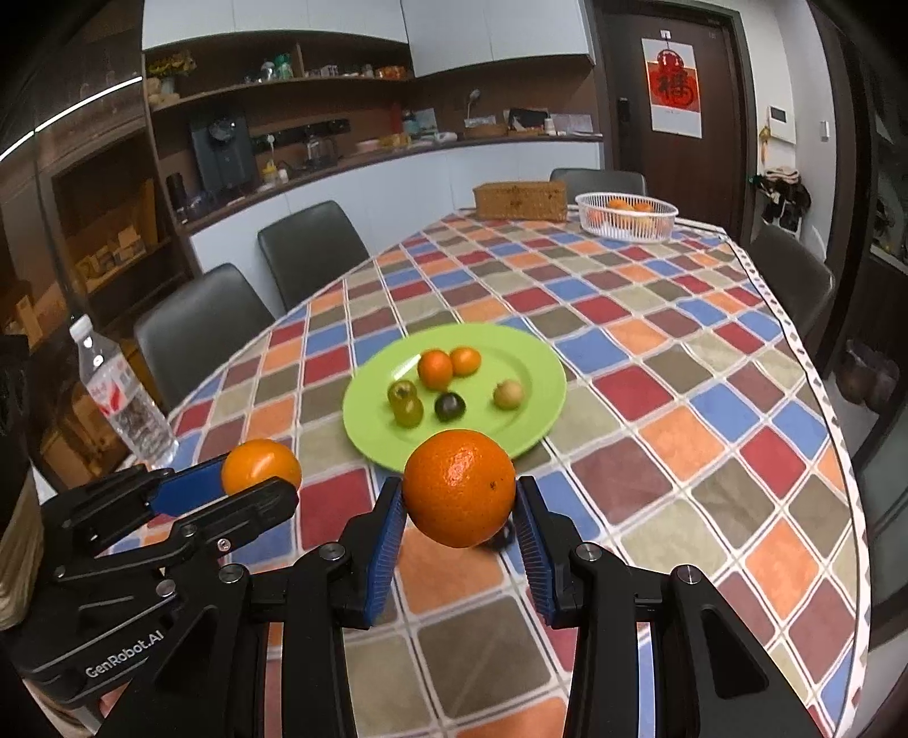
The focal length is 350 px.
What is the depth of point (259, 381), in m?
0.444
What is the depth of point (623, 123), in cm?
151.9
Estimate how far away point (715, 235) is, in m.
0.712
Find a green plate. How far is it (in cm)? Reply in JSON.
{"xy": [512, 355], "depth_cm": 37.6}
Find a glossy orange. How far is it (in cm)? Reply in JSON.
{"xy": [458, 475], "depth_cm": 10.5}
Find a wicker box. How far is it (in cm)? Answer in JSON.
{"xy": [499, 201], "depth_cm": 86.5}
